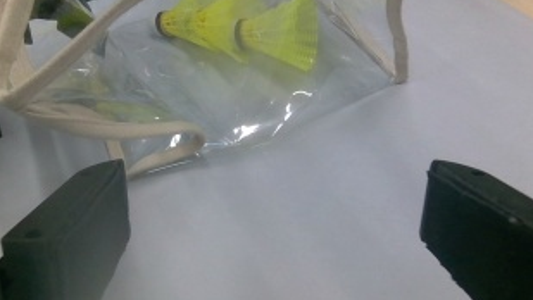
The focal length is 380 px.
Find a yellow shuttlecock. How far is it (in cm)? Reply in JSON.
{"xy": [278, 33], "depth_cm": 31.4}
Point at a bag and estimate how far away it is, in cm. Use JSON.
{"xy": [250, 38], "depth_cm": 32.4}
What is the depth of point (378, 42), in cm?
34.1
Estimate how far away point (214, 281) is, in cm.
22.8
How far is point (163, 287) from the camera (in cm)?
22.9
